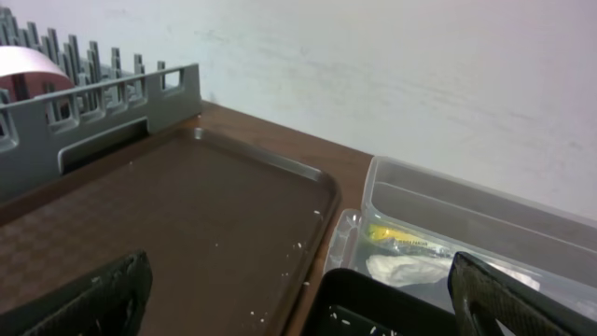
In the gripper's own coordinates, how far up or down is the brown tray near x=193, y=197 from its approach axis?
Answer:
12.2 cm down.
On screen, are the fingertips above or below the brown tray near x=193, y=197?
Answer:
Below.
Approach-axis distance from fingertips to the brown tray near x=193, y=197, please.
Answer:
Around 25.8 cm.
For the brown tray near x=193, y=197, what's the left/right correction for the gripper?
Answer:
13.1 cm to the left.
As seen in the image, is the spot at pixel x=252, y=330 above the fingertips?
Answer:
No.
